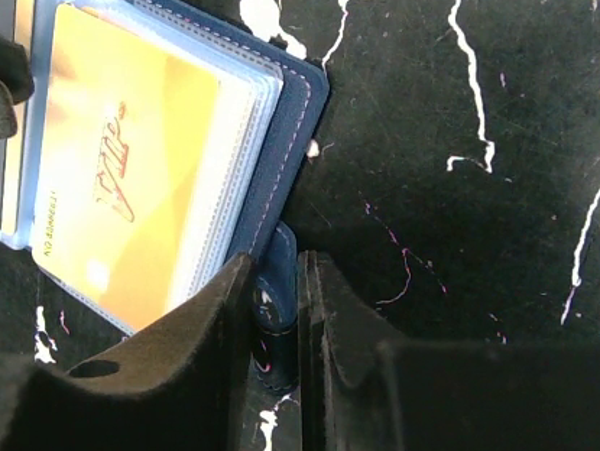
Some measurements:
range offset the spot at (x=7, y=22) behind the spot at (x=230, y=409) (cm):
5.5
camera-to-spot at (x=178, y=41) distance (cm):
13.7
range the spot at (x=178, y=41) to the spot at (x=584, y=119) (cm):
9.3
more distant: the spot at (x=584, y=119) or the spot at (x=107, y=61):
spot at (x=107, y=61)
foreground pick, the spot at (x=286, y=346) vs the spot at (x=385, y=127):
spot at (x=385, y=127)
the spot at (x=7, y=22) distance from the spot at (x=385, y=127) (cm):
11.0
